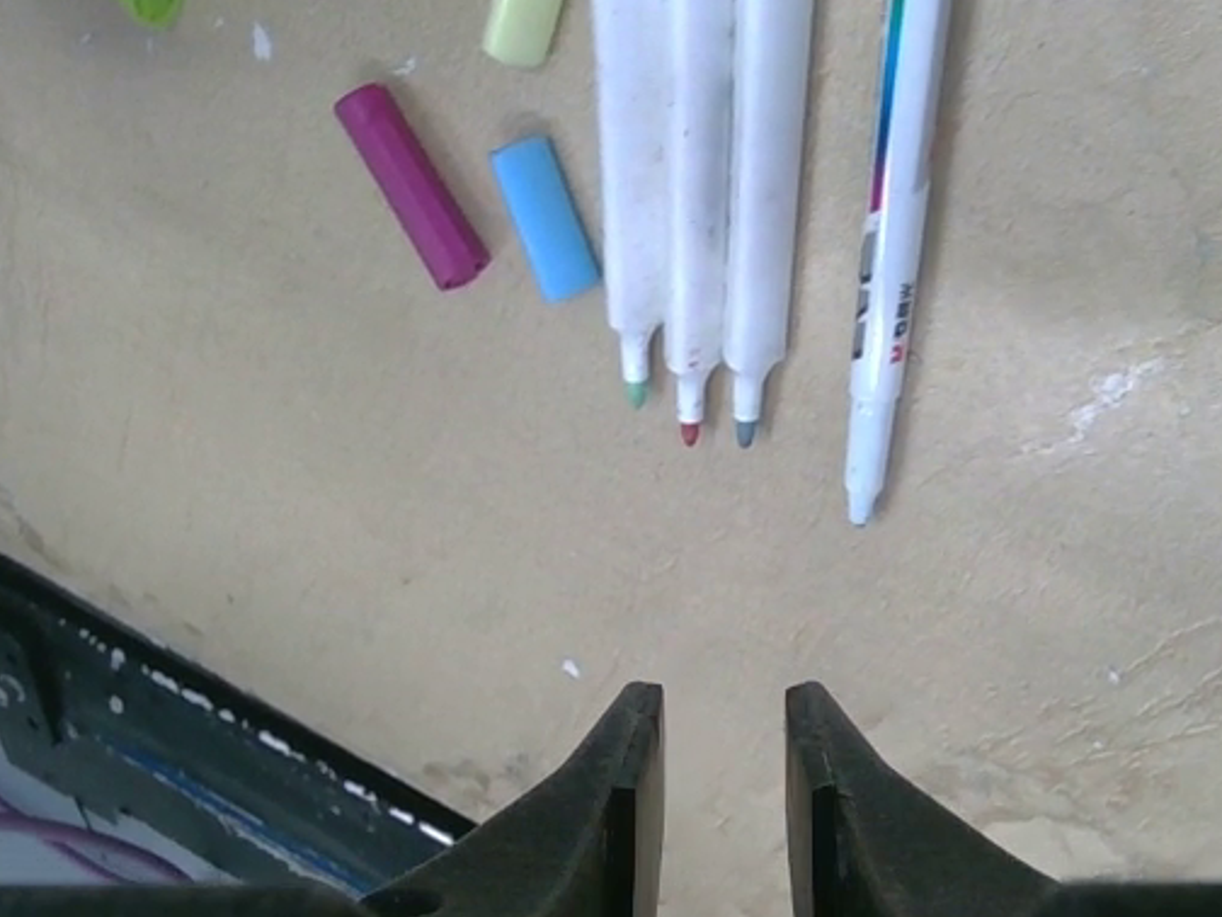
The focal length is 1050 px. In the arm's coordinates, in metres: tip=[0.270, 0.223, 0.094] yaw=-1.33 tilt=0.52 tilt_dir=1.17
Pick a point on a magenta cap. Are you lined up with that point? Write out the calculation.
Magenta cap: pixel (410, 185)
Where the gripper would land: (885, 473)
Gap right in the picture ≈ -0.101 m
Gap up in the picture ≈ 0.046 m
Picture right, in the arm's axes = (cos(yaw), sin(yaw)) = (cos(-1.33), sin(-1.33)) = (0.238, -0.971)
Picture up, in the arm's axes = (-sin(yaw), cos(yaw)) = (0.971, 0.238)
Move = gap right × picture right + gap up × picture up = -0.101 × (0.238, -0.971) + 0.046 × (0.971, 0.238) = (0.021, 0.109) m
Target = tip + move = (0.270, 0.223) + (0.021, 0.109) = (0.291, 0.332) m
Length of the move = √(0.021² + 0.109²) = 0.111 m
Lined up (within 0.02 m)? 0.111 ≥ 0.02, so no
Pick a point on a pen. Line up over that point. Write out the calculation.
Pen: pixel (891, 224)
Where the gripper would land: (885, 473)
Gap right in the picture ≈ -0.001 m
Gap up in the picture ≈ 0.049 m
Picture right, in the arm's axes = (cos(yaw), sin(yaw)) = (cos(-1.33), sin(-1.33)) = (0.238, -0.971)
Picture up, in the arm's axes = (-sin(yaw), cos(yaw)) = (0.971, 0.238)
Move = gap right × picture right + gap up × picture up = -0.001 × (0.238, -0.971) + 0.049 × (0.971, 0.238) = (0.047, 0.013) m
Target = tip + move = (0.270, 0.223) + (0.047, 0.013) = (0.317, 0.236) m
Length of the move = √(0.047² + 0.013²) = 0.049 m
Lined up already (within 0.02 m)? 0.049 ≥ 0.02, so no
